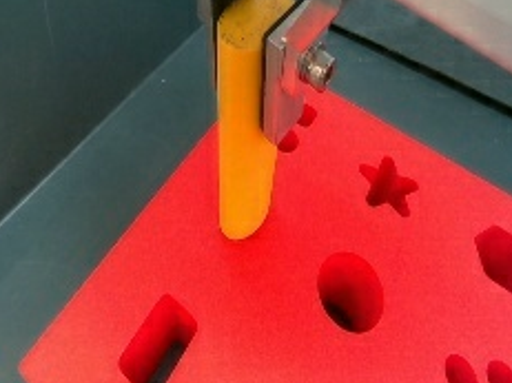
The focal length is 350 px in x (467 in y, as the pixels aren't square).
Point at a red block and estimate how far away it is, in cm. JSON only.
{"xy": [275, 339], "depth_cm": 17.0}
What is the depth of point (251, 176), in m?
0.162
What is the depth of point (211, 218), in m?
0.205
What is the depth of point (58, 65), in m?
0.271
